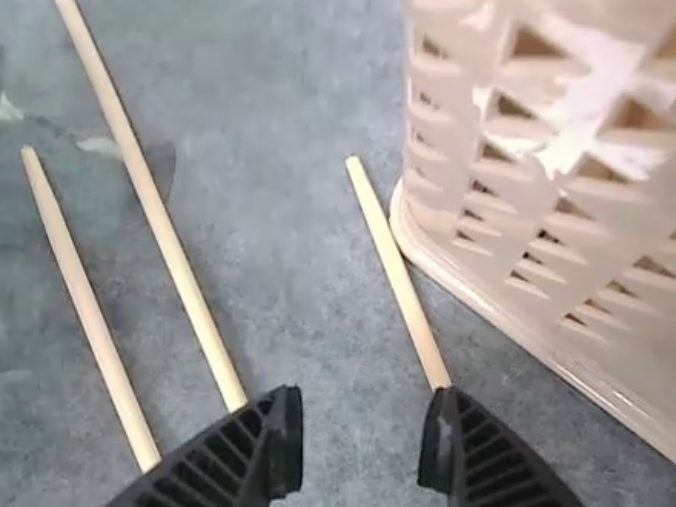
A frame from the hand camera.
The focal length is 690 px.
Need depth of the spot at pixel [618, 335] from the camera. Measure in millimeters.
146
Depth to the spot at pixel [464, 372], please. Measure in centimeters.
19.1
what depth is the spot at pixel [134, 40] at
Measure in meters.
0.230
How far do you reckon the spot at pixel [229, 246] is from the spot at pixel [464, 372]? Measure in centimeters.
7.8
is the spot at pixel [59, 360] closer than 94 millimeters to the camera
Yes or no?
no
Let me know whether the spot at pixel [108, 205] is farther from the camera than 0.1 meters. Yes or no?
yes
